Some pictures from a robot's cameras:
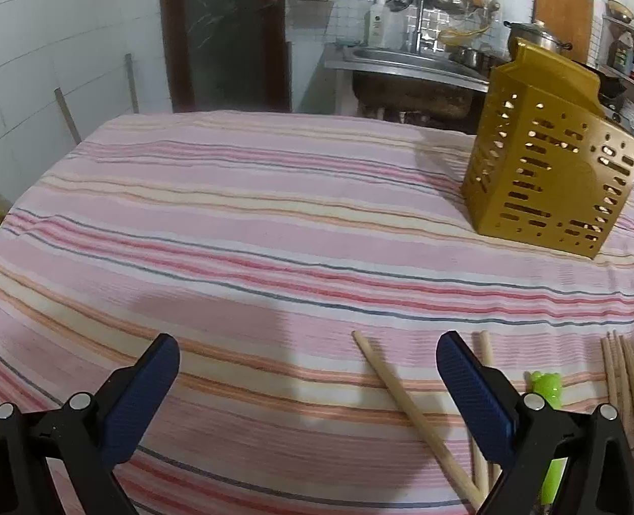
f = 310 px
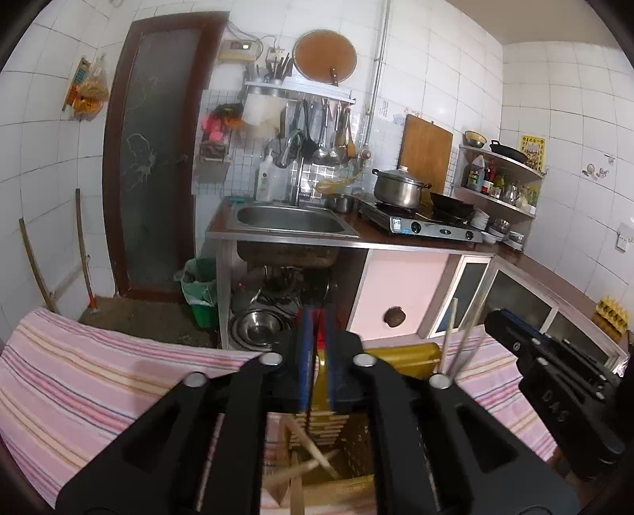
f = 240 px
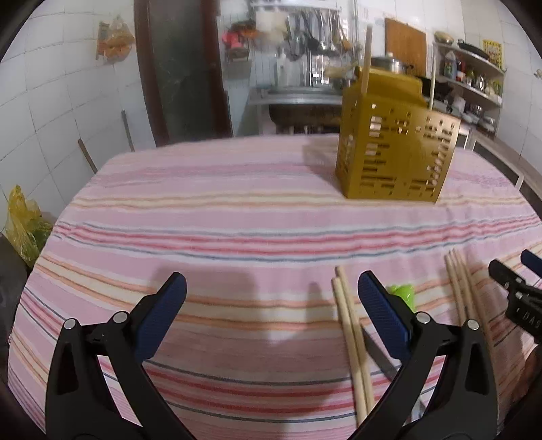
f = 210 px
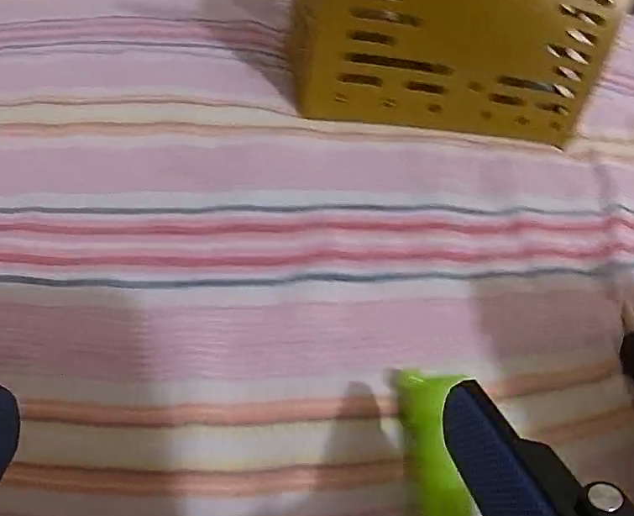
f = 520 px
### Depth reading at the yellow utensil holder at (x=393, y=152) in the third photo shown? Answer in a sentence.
The camera is 20.4 centimeters from the yellow utensil holder at (x=393, y=152) in the third photo shown.

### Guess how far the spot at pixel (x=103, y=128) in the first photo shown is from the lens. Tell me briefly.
36.2 centimeters or so.

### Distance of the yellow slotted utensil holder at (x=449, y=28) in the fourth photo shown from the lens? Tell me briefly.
Close to 20.0 centimeters.

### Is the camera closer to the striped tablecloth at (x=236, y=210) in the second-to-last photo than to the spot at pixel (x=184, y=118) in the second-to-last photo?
Yes

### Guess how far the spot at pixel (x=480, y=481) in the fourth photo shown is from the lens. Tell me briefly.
9.8 centimeters from the camera.

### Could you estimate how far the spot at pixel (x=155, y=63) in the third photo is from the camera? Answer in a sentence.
It's roughly 105.0 centimeters from the lens.

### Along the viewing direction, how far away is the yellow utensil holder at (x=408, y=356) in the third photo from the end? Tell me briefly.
About 16.9 centimeters from the camera.

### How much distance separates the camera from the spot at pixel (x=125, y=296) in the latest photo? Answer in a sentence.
It's 15.0 centimeters away.

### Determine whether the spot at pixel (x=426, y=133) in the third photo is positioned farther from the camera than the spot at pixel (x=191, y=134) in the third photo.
No

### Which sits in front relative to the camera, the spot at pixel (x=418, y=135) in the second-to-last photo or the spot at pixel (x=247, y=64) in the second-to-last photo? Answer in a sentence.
The nearer one is the spot at pixel (x=418, y=135) in the second-to-last photo.

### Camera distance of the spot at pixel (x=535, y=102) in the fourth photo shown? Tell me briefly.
23.3 centimeters or so.

